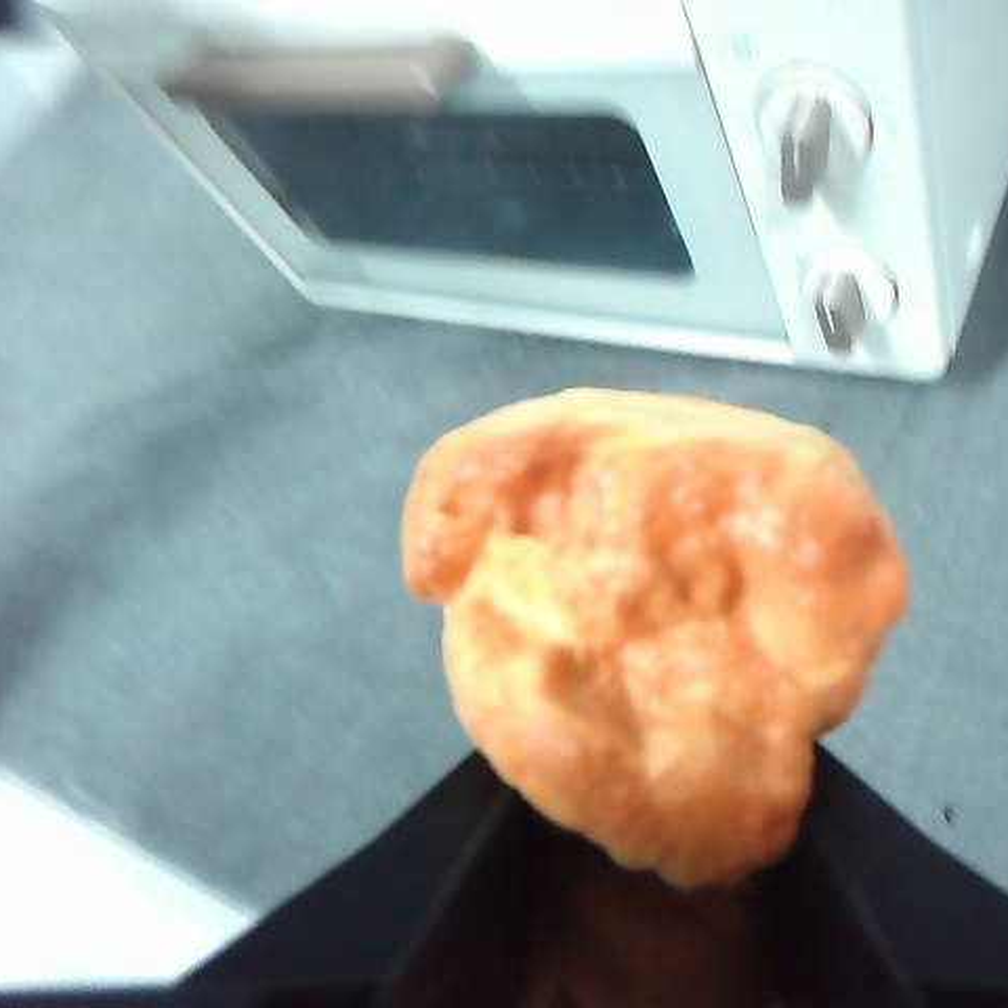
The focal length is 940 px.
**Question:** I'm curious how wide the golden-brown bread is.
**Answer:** about 0.046 meters

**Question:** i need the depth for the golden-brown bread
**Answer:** about 0.084 meters

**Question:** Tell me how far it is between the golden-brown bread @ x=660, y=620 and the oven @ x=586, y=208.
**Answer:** about 0.330 meters

